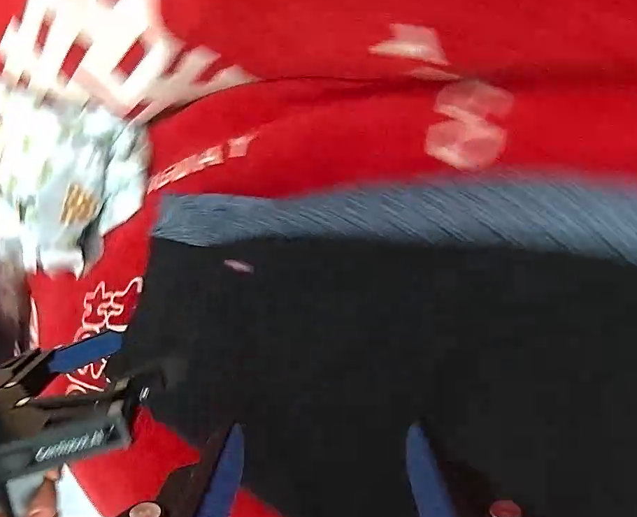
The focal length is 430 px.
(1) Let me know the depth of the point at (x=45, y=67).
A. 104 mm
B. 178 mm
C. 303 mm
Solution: C. 303 mm
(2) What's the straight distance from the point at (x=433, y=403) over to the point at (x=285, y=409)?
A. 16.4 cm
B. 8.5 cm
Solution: B. 8.5 cm
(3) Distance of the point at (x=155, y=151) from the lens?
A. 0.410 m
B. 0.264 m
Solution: A. 0.410 m
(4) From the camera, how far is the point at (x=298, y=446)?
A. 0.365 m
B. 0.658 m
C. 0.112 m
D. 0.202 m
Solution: D. 0.202 m
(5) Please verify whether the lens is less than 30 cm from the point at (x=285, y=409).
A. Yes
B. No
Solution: A. Yes
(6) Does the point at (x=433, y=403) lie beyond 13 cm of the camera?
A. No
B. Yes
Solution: B. Yes
